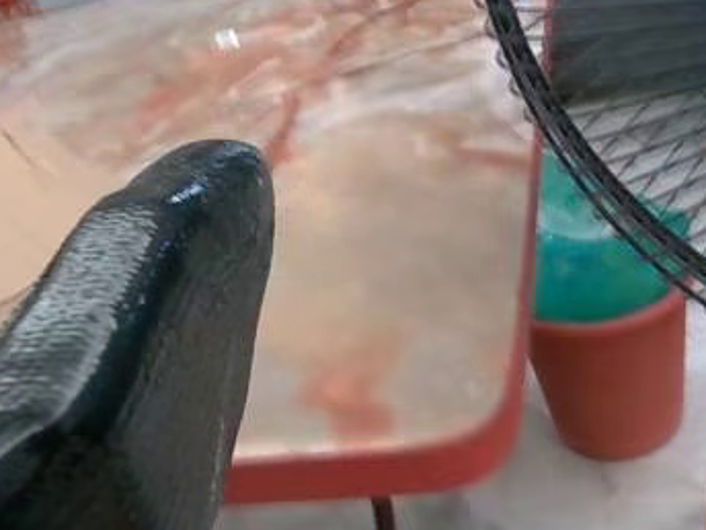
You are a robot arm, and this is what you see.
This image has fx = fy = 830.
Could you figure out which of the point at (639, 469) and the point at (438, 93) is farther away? point at (639, 469)
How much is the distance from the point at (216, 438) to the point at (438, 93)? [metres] 0.420
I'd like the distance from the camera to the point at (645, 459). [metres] 0.993
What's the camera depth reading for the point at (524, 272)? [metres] 0.298
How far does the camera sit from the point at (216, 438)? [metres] 0.079
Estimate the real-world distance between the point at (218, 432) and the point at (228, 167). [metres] 0.028
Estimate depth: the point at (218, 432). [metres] 0.079
